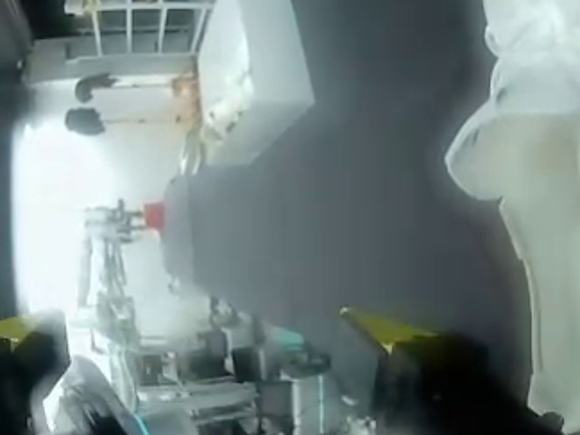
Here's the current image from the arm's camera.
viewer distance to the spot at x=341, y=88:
49.1 centimeters
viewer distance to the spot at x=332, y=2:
46.9 centimeters
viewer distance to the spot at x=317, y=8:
50.6 centimeters
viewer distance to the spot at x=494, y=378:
28.5 centimeters
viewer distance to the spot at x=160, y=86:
476.7 centimeters
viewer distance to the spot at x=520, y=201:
17.3 centimeters
